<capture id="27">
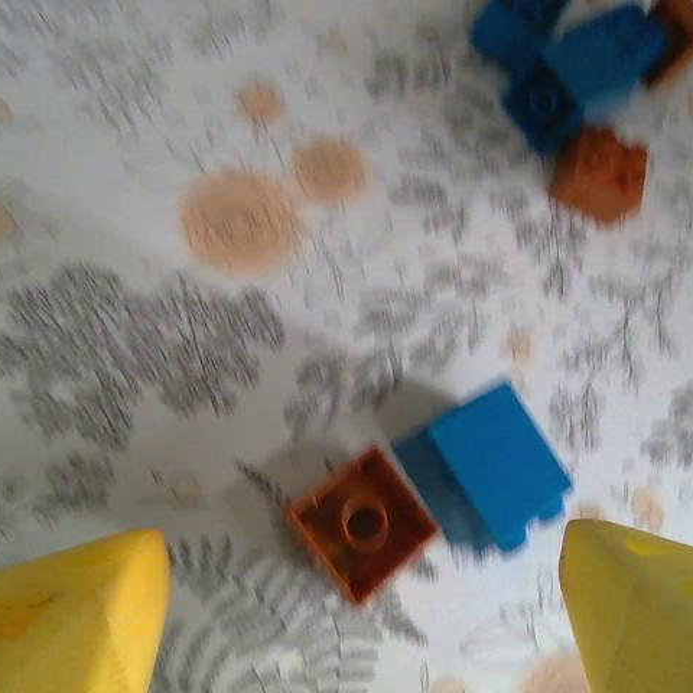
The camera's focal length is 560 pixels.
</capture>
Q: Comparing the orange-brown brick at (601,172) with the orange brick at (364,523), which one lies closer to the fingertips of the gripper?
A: the orange brick
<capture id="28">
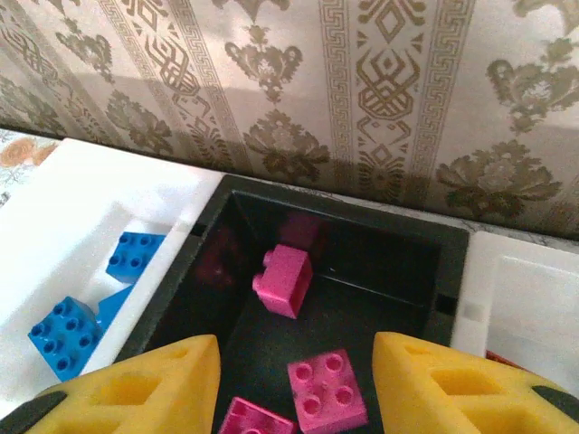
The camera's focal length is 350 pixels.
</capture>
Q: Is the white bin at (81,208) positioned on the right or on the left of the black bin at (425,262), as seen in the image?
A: left
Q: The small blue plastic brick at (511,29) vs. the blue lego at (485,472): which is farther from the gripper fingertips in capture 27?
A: the small blue plastic brick
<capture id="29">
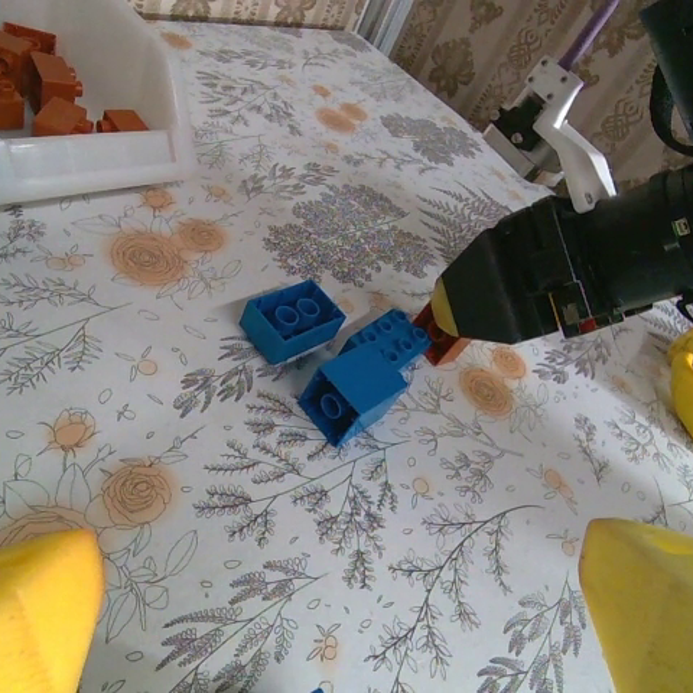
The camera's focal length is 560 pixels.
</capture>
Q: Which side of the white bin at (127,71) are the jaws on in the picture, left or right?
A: right
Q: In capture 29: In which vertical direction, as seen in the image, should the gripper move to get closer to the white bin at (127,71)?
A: up
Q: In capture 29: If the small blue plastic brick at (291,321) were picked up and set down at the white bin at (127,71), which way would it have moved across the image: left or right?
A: left
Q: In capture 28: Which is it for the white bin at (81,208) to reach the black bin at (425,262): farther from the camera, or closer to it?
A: closer
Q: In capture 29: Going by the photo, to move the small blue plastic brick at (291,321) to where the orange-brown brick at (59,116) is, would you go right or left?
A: left
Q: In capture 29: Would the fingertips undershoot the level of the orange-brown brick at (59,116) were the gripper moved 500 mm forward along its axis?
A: no
